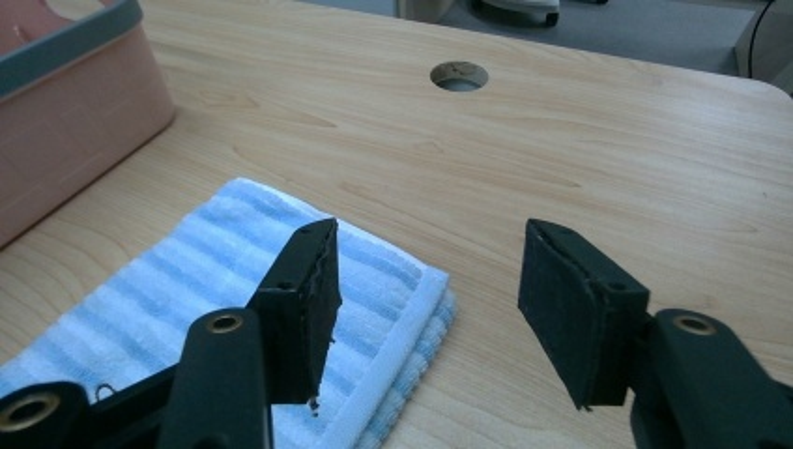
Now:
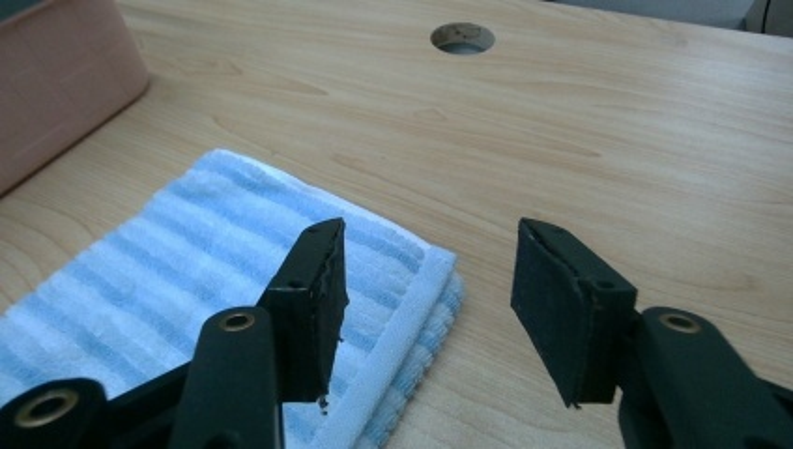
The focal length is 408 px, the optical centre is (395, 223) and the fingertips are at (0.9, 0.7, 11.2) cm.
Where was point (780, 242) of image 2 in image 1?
[737, 266]
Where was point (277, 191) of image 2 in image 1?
[293, 216]
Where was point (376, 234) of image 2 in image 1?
[380, 256]
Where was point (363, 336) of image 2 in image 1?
[368, 344]
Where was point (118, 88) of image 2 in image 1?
[149, 120]
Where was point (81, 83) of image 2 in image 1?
[118, 117]
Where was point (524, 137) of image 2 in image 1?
[513, 169]
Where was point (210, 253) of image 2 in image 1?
[234, 270]
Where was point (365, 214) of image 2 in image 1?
[370, 237]
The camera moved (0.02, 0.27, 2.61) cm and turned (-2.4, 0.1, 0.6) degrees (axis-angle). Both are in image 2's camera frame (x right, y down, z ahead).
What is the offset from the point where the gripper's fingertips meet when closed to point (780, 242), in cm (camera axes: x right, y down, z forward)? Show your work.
Match in image 1: (737, 266)
Lens distortion: small
Without the rotation = (737, 266) rotated by (2.4, -0.1, -0.6) degrees = (735, 245)
Disparity in x = 735 - 780 = -45 px
Pixels from centre = 735 - 395 = 340 px
Depth = (focal length * move right - pixels from centre * move ahead) / disparity = (408 * 0.02 - 340 * 2.61) / (-45) = (8.16 - 887.4) / (-45) = -879.24 / (-45) = 19.5 cm
Right of the camera ≈ 18.6 cm
Down from the camera ≈ 0.9 cm
Offset = (right, down, depth) - fingertips = (18.6, 0.9, 19.5) - (0.9, 0.7, 11.2) = (17.7, 0.2, 8.3) cm
Is that point where the fingertips would close? no
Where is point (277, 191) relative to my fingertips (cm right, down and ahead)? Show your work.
Match in image 1: (293, 216)
Lens distortion: small
Without the rotation = (293, 216) rotated by (2.4, -0.1, -0.6) degrees = (292, 200)
Disparity in x = 292 - 277 = 15 px
Pixels from centre = 292 - 395 = -103 px
Depth = (focal length * move right - pixels from centre * move ahead) / disparity = (408 * 0.02 - (-103) * 2.61) / 15 = (8.16 - (-268.83)) / 15 = 276.99 / 15 = 18.5 cm
Right of the camera = (x - centre x) * depth / focal length = (277 - 395) * 18.5 / 408 = -5.4 cm
Down from the camera = (y - centre y) * depth / focal length = (191 - 223) * 18.5 / 408 = -1.5 cm
Offset = (right, down, depth) - fingertips = (-5.4, -1.5, 18.5) - (0.9, 0.7, 11.2) = (-6.3, -2.2, 7.3) cm
Is that point where the fingertips would close? no
